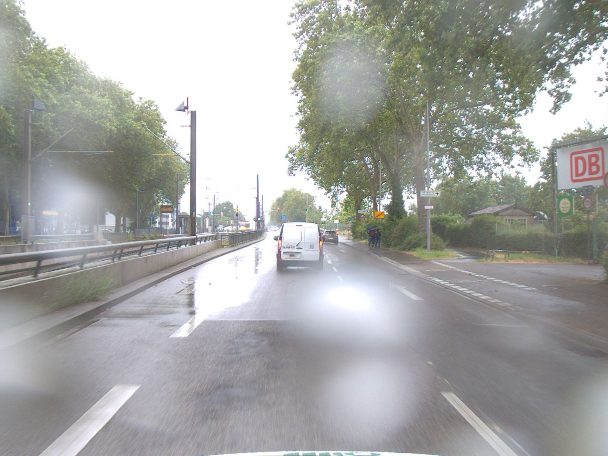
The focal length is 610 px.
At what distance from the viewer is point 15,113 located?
43.8 meters

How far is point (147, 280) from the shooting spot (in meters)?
16.1

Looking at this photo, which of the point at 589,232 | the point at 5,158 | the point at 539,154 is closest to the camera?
the point at 589,232

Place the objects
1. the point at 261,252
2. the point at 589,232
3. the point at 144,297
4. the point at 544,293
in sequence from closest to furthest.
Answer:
the point at 144,297 < the point at 544,293 < the point at 261,252 < the point at 589,232

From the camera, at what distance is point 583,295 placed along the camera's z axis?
14345mm

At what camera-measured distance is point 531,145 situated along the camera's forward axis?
144ft

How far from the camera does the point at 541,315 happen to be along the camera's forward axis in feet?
36.9

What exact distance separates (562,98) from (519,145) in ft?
51.0

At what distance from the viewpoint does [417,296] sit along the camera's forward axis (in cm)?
1467

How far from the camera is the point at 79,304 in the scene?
10.9 meters

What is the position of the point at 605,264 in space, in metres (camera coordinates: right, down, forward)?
(8.16, 0.94, 16.67)

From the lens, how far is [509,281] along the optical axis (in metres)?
18.6

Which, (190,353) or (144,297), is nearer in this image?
(190,353)

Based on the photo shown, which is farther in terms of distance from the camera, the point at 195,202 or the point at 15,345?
the point at 195,202

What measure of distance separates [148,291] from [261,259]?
771cm

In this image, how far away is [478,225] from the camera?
44.8 meters

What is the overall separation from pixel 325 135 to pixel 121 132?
28.2 metres

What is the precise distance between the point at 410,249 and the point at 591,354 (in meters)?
32.7

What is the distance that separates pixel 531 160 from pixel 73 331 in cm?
3922

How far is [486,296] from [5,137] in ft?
143

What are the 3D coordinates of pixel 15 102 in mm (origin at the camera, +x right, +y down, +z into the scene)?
(-20778, -8615, 44068)

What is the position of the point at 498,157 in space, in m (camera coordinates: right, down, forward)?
(14.27, -4.94, 45.15)

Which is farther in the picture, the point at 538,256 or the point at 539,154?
the point at 539,154
